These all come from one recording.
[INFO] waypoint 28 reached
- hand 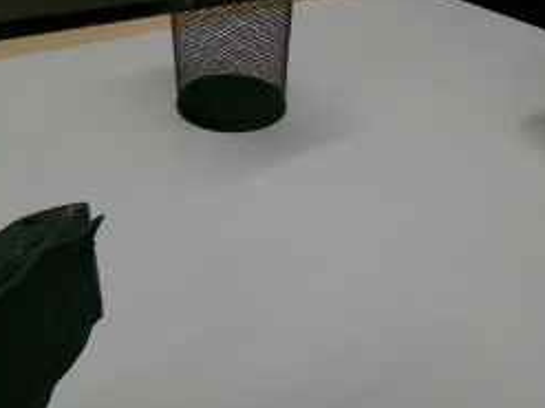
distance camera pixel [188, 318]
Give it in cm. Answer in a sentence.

In this image, the depth of pixel [188, 318] is roughly 21.6 cm.

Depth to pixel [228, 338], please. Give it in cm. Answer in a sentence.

The scene depth at pixel [228, 338] is 20.9 cm.

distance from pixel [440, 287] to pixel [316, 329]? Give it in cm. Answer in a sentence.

A straight line from pixel [440, 287] to pixel [316, 329] would be 7.0 cm long.

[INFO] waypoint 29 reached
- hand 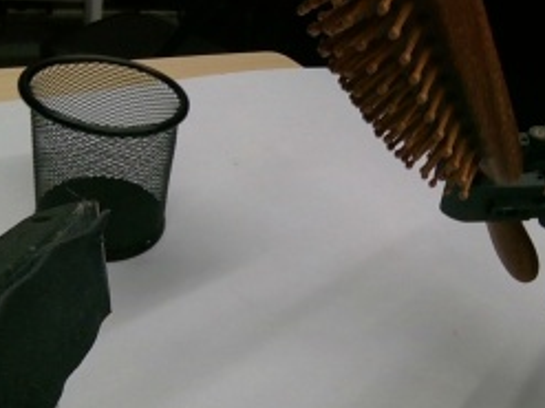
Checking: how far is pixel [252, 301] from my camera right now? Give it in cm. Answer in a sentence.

Pixel [252, 301] lies at roughly 31.1 cm from the camera.

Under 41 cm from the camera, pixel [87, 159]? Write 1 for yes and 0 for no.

1

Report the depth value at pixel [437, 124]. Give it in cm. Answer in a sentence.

The z-distance from the camera to pixel [437, 124] is 14.2 cm.

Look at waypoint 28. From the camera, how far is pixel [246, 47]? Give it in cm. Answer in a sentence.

The camera sees pixel [246, 47] at a depth of 30.8 cm.

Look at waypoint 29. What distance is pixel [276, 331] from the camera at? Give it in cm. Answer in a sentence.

Pixel [276, 331] is at a depth of 29.5 cm.

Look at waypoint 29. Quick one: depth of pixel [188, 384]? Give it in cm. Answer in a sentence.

In camera coordinates, pixel [188, 384] has a depth of 25.4 cm.

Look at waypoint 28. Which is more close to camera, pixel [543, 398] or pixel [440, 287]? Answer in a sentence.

Of pixel [543, 398] and pixel [440, 287], the shallower in depth is pixel [543, 398].

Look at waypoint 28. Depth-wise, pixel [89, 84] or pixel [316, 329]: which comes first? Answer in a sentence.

Measured from the camera, the closer of pixel [89, 84] and pixel [316, 329] is pixel [316, 329].

